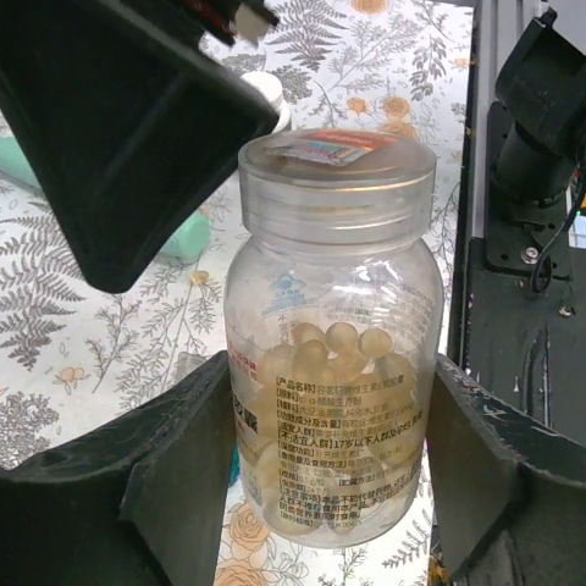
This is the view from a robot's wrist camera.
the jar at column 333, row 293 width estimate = 45 mm
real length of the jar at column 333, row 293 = 98 mm
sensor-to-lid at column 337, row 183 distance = 90 mm
